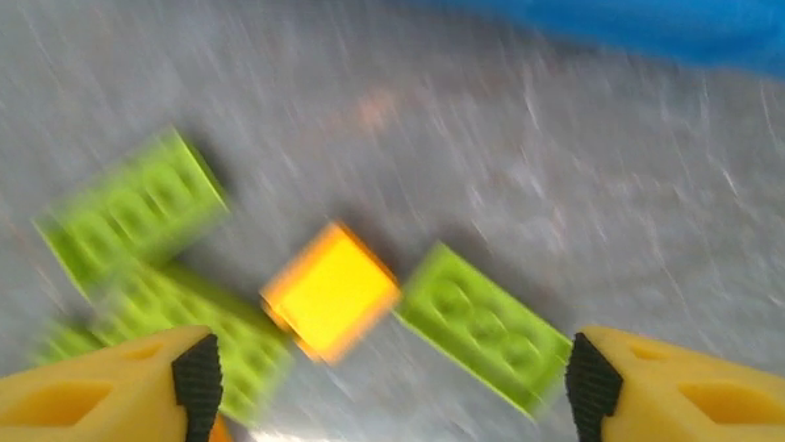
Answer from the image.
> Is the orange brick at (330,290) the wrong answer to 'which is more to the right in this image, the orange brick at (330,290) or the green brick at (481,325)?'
yes
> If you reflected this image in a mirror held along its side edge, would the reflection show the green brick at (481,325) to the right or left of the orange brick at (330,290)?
left
